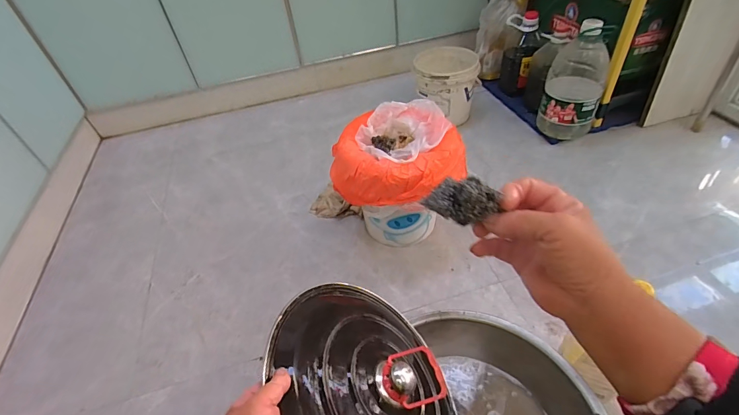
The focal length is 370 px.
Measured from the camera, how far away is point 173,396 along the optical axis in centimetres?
70.1

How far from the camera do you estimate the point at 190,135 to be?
1395mm

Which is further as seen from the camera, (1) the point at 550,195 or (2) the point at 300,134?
(2) the point at 300,134

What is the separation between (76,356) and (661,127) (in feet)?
5.58

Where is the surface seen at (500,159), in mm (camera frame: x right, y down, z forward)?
(405, -148, 1149)

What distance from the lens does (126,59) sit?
4.220ft

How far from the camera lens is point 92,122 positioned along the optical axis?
1357mm

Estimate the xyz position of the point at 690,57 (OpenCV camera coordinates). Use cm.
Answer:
(94.2, -44.1, 109.2)

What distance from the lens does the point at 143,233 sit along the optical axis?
102.7 cm

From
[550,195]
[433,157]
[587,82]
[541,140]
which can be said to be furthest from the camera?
[541,140]

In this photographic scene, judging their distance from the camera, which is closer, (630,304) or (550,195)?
(630,304)

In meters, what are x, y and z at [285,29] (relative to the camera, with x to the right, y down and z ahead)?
(-0.312, -0.666, 1.390)

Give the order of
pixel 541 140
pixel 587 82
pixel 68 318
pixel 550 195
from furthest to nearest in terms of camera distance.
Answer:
pixel 541 140 → pixel 587 82 → pixel 68 318 → pixel 550 195

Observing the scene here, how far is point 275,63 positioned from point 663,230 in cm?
134.3

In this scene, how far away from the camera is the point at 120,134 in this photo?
1411mm

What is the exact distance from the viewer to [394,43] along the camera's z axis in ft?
4.95

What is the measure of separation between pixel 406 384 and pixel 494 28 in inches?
51.77

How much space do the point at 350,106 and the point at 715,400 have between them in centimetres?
126.9

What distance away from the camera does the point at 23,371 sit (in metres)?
0.77

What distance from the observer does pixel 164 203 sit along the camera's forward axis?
1110 millimetres

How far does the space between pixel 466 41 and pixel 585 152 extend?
69.8 cm

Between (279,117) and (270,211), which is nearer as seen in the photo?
(270,211)

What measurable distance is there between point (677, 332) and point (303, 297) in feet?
1.29
